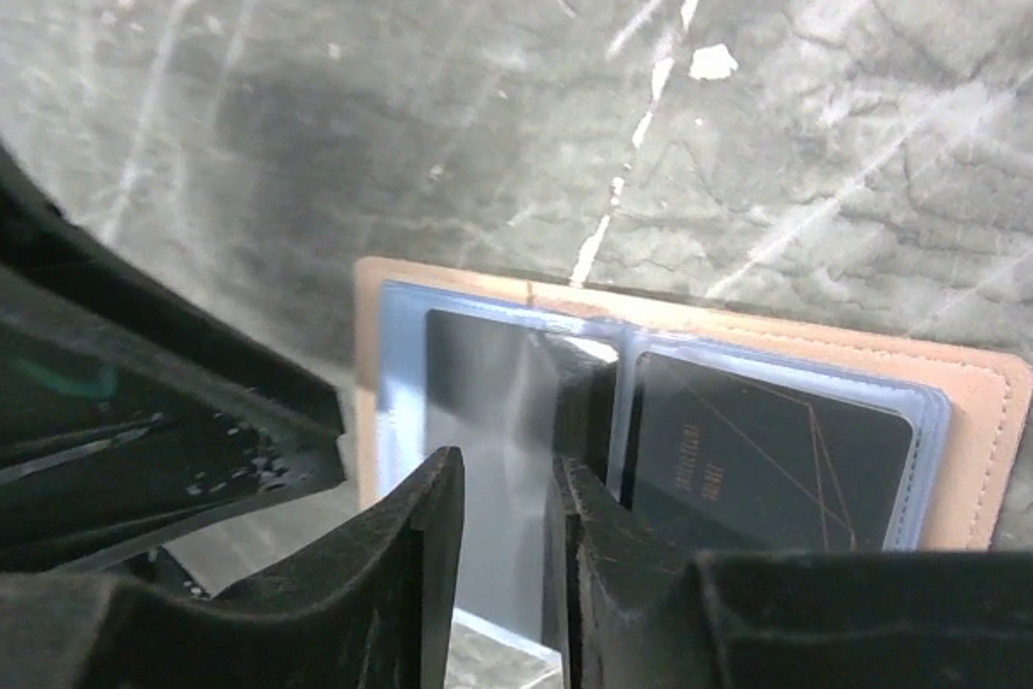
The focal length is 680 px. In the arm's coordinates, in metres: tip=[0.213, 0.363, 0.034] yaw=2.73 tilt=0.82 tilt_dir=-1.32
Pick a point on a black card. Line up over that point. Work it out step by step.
Black card: at (739, 462)
Where the gripper would land: (559, 435)
Offset right in the picture ≈ 0.045 m
Offset up in the picture ≈ 0.005 m (measured in the arm's xy plane; from this camera angle, the point appears below the landing spot)
Picture right, in the arm's axes = (cos(yaw), sin(yaw)) = (cos(2.73), sin(2.73)) = (-0.916, 0.400)
Picture up, in the arm's axes = (-sin(yaw), cos(yaw)) = (-0.400, -0.916)
Move = offset right * picture right + offset up * picture up = 0.045 * (-0.916, 0.400) + 0.005 * (-0.400, -0.916) = (-0.043, 0.013) m
Target = tip + move = (0.213, 0.363) + (-0.043, 0.013) = (0.170, 0.376) m
Distance to move = sqrt((-0.043)^2 + 0.013^2) = 0.045 m
Already lined up (within 0.02 m)? 0.045 >= 0.02, so no
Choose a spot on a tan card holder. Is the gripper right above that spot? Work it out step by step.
Tan card holder: at (989, 384)
Where the gripper would land: (559, 435)
Offset right in the picture ≈ 0.084 m
Offset up in the picture ≈ 0.025 m
Picture right, in the arm's axes = (cos(yaw), sin(yaw)) = (cos(2.73), sin(2.73)) = (-0.916, 0.400)
Picture up, in the arm's axes = (-sin(yaw), cos(yaw)) = (-0.400, -0.916)
Move = offset right * picture right + offset up * picture up = 0.084 * (-0.916, 0.400) + 0.025 * (-0.400, -0.916) = (-0.087, 0.011) m
Target = tip + move = (0.213, 0.363) + (-0.087, 0.011) = (0.126, 0.374) m
Distance to move = sqrt((-0.087)^2 + 0.011^2) = 0.088 m
Lined up (within 0.02 m)? 0.088 >= 0.02, so no
